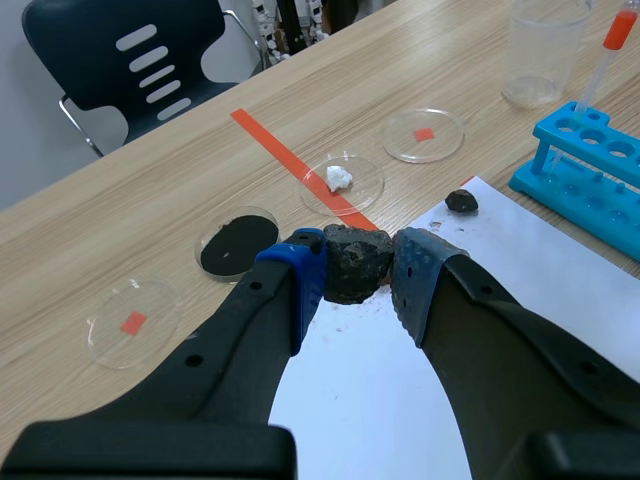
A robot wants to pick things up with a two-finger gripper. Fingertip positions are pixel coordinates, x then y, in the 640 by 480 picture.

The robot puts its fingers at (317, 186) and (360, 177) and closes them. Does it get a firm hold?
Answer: Yes

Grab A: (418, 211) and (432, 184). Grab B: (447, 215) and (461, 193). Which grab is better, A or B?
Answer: B

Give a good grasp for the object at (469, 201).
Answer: [[430, 208], [491, 203]]

